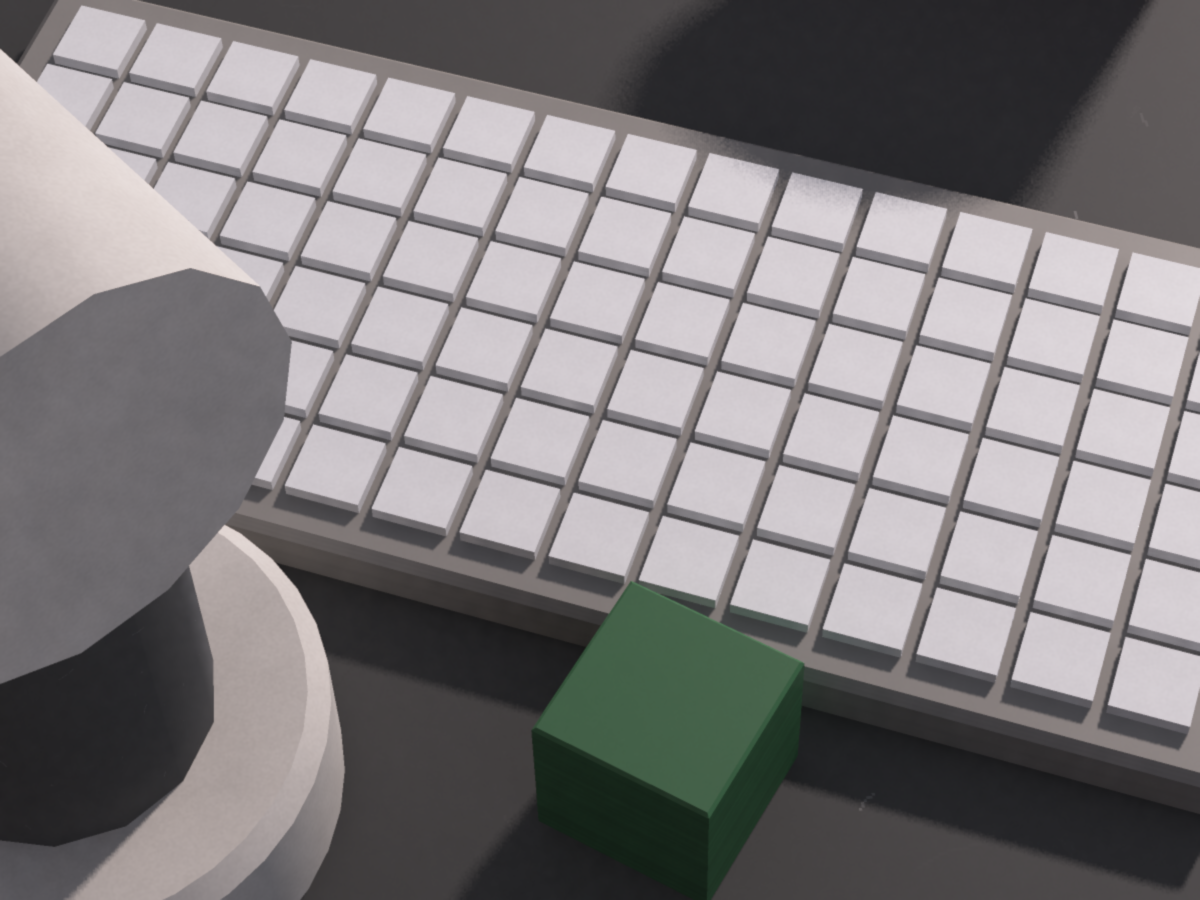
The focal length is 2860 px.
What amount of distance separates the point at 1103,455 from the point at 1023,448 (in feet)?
0.053

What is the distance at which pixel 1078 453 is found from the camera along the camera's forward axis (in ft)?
1.928

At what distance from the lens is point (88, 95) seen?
0.648m

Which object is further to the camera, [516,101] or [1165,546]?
[516,101]

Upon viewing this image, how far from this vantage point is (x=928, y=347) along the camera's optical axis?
606mm

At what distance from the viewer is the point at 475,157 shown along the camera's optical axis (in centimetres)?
63.6

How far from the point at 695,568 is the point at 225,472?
0.489 ft

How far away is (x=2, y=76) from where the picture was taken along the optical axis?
0.435 metres

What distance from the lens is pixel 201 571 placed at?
0.553 meters

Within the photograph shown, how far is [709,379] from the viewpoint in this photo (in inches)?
23.72

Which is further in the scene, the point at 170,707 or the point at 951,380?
the point at 951,380

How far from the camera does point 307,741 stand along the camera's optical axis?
1.746 feet

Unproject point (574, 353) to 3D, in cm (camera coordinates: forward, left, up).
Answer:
(60.3, 0.5, 2.0)

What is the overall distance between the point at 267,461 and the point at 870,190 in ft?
0.483

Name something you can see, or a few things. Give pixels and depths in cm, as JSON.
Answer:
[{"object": "cube", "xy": [667, 741], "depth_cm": 52.6}]

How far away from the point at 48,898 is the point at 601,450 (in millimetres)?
148

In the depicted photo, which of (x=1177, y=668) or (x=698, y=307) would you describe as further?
(x=698, y=307)

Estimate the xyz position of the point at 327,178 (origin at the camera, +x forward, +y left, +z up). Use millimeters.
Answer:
(634, 60, 60)
